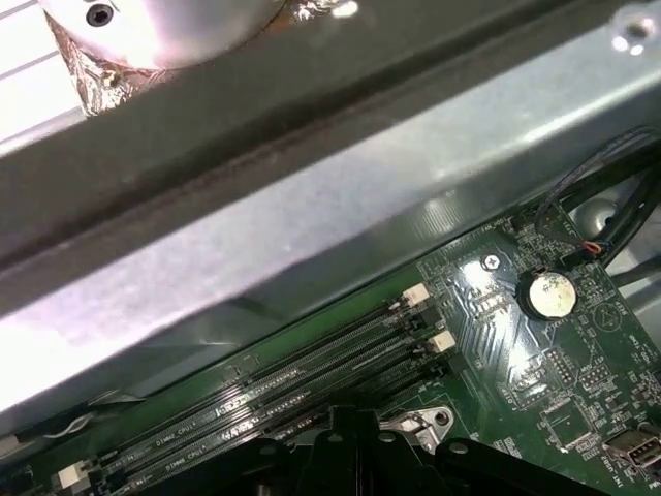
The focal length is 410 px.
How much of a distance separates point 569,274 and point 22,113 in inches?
11.81

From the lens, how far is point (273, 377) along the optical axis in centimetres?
17.4

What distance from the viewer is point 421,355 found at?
17.0 centimetres

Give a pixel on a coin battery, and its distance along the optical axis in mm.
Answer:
(547, 295), 174 mm

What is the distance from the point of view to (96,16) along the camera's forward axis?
0.667 feet

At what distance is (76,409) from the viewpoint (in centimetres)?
15.1

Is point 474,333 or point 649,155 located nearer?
point 474,333

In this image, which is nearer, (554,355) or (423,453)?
(423,453)

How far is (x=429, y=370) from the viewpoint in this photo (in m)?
0.171

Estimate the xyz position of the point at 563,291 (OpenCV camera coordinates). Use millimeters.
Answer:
(100, 17, 174)

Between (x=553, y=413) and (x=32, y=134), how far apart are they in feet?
0.980

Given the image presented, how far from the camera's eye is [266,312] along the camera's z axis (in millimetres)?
135

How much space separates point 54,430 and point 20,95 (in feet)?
0.635

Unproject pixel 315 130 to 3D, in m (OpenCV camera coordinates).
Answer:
(-0.001, -0.010, 0.034)

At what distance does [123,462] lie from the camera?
0.543 feet

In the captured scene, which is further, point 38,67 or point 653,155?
point 38,67

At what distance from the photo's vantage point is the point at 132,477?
0.165m

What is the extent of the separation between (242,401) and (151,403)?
0.129ft
